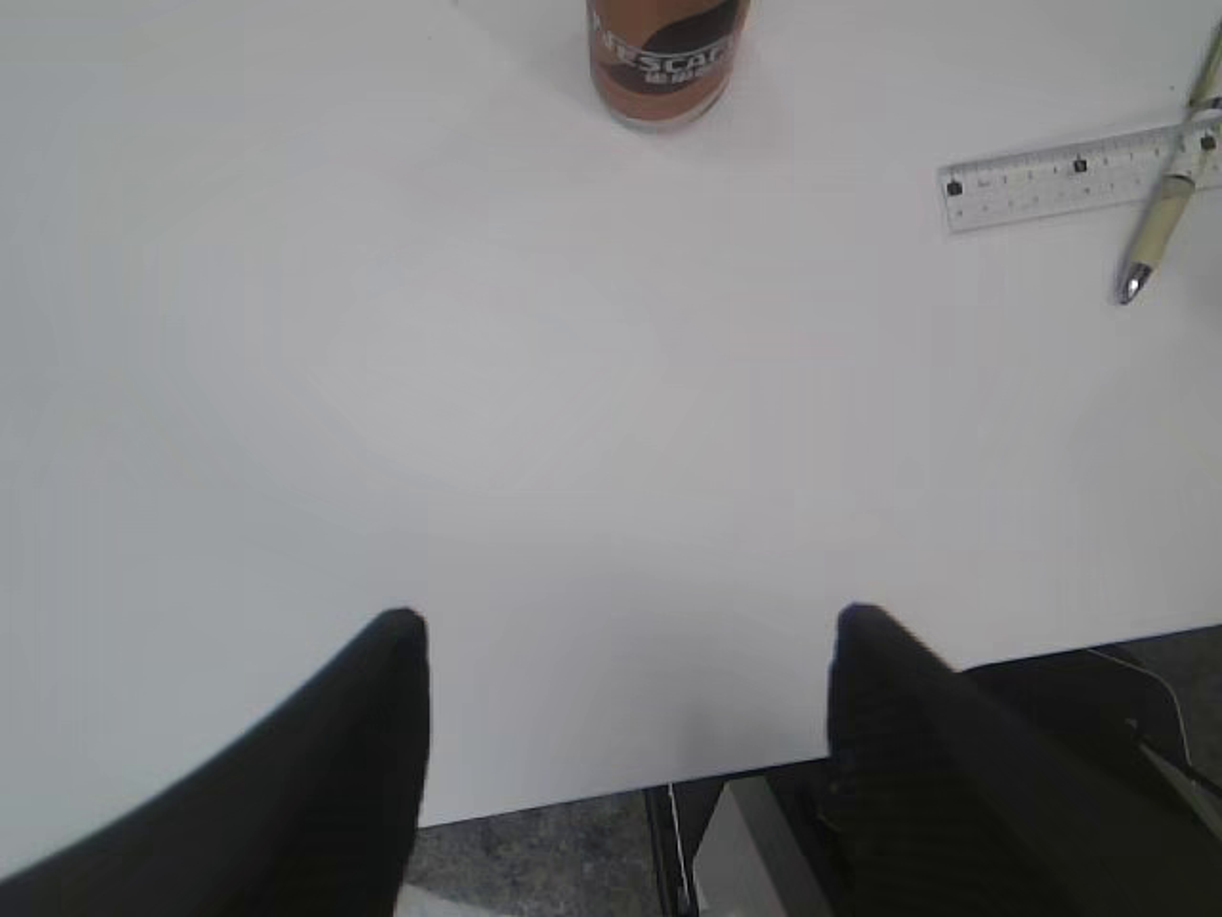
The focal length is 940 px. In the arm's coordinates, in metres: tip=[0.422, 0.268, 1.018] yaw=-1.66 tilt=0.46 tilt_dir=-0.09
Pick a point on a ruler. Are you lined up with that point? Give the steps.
Ruler: pixel (1117, 170)
Where the gripper would land: (617, 565)
Offset right in the image ≈ 0.202 m
Offset up in the image ≈ 0.164 m
Image right, in the arm's axes = (cos(yaw), sin(yaw)) = (cos(-1.66), sin(-1.66)) = (-0.089, -0.996)
Image up, in the arm's axes = (-sin(yaw), cos(yaw)) = (0.996, -0.089)
Move = offset right × image right + offset up × image up = 0.202 × (-0.089, -0.996) + 0.164 × (0.996, -0.089) = (0.145, -0.216) m
New position = tip + move = (0.422, 0.268) + (0.145, -0.216) = (0.567, 0.052) m
Distance to move = √(0.145² + (-0.216)²) = 0.260 m
Lined up (within 0.02 m)? 0.260 ≥ 0.02, so no
